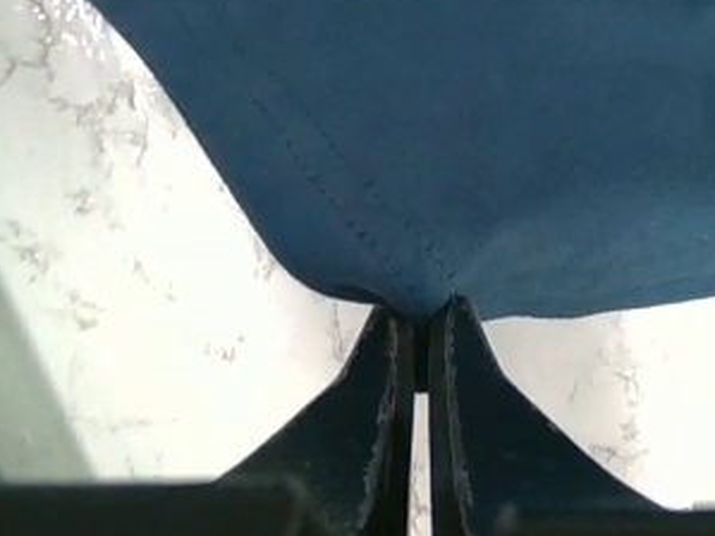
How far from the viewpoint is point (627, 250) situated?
0.267 metres

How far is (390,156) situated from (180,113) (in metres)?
0.055

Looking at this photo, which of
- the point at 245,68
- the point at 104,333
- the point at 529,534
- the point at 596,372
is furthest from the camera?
the point at 596,372

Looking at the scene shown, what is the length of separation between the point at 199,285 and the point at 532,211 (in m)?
0.093

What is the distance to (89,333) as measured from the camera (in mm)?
262

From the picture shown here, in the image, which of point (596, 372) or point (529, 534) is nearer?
point (529, 534)

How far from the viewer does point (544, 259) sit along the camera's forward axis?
0.265 m

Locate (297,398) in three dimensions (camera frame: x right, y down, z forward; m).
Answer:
(-0.017, 0.038, 0.279)

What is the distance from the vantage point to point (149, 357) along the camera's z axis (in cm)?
26.8

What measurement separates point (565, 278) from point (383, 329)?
15.4 cm

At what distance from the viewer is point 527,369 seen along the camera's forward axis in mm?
287

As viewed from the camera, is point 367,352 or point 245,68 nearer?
point 367,352

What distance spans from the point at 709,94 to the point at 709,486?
14.2 cm

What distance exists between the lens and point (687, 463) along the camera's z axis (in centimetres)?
31.1

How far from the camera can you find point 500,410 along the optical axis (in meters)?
0.098

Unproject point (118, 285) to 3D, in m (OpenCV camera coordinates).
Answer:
(-0.063, 0.004, 0.257)

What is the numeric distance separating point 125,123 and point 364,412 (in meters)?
0.161

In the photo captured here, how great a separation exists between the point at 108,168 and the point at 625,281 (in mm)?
150

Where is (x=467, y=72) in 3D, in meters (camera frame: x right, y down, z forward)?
(0.029, -0.051, 0.242)

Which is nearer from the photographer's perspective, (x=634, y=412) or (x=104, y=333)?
(x=104, y=333)

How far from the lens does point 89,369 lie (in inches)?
10.48

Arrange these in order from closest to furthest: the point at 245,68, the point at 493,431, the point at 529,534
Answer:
the point at 529,534, the point at 493,431, the point at 245,68

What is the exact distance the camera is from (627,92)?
0.809ft
